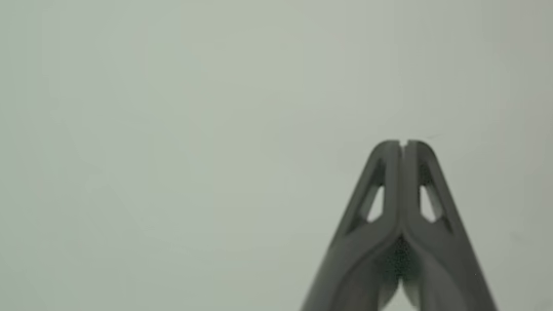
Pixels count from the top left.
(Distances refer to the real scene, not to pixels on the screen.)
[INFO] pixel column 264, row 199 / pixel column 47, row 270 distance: 41.8cm
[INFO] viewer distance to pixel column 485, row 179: 75.0cm
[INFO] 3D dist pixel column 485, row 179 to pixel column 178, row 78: 48.0cm
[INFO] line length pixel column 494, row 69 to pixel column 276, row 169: 36.2cm
